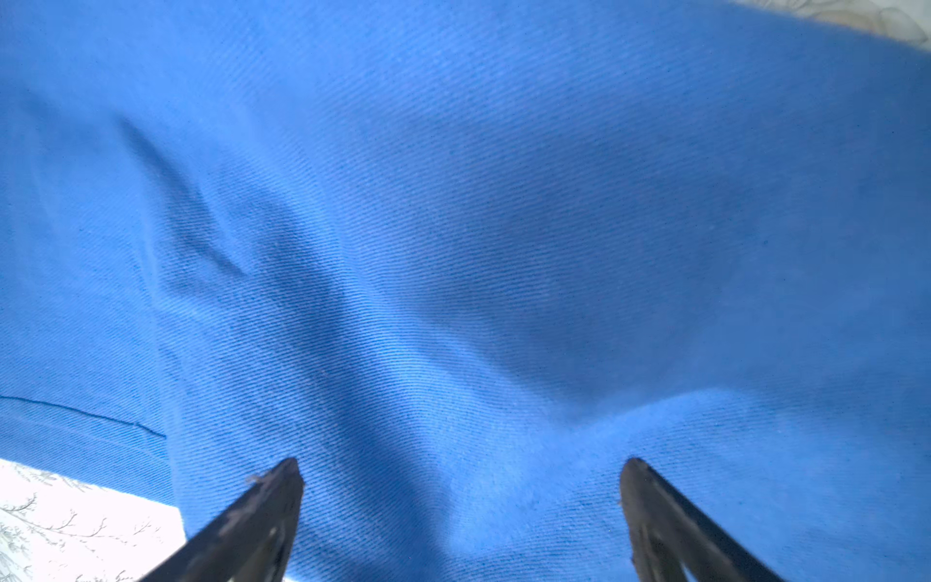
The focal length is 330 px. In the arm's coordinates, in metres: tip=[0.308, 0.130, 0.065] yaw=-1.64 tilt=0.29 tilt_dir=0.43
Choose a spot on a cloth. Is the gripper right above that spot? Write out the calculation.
Cloth: pixel (260, 229)
Going straight down, the gripper lands at: (476, 401)
Gap right in the image: about -0.081 m
Gap up in the image: about 0.065 m
Image right, in the arm's axes = (cos(yaw), sin(yaw)) = (cos(-1.64), sin(-1.64)) = (-0.069, -0.998)
Image up, in the arm's axes = (-sin(yaw), cos(yaw)) = (0.998, -0.069)
Move = gap right * image right + gap up * image up = -0.081 * (-0.069, -0.998) + 0.065 * (0.998, -0.069) = (0.070, 0.076) m
New position = tip + move = (0.308, 0.130) + (0.070, 0.076) = (0.378, 0.206) m
Length of the move = sqrt(0.070^2 + 0.076^2) = 0.103 m
Lined up (within 0.02 m)? 0.103 >= 0.02, so no
